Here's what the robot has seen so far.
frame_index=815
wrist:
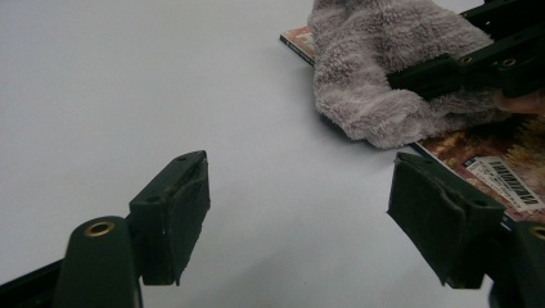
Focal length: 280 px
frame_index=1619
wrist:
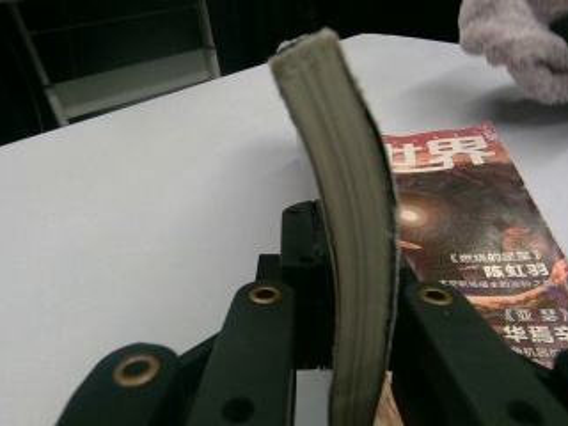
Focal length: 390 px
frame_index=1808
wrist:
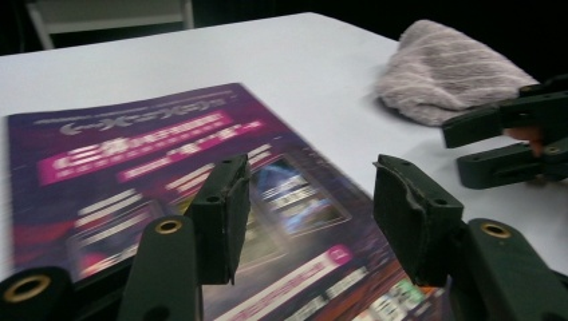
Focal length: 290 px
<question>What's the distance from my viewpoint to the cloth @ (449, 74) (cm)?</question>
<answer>29.3</answer>
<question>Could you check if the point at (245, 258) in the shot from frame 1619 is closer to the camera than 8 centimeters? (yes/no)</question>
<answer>no</answer>
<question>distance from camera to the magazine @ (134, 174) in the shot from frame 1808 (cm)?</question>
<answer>19.0</answer>
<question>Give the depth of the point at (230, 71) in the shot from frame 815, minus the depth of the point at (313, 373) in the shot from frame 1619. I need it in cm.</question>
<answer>9.0</answer>
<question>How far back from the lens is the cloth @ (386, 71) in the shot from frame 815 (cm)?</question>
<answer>18.7</answer>
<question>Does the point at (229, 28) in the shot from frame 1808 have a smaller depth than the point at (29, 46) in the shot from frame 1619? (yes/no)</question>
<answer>yes</answer>
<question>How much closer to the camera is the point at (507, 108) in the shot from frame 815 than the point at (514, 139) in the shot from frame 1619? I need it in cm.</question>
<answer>13.2</answer>
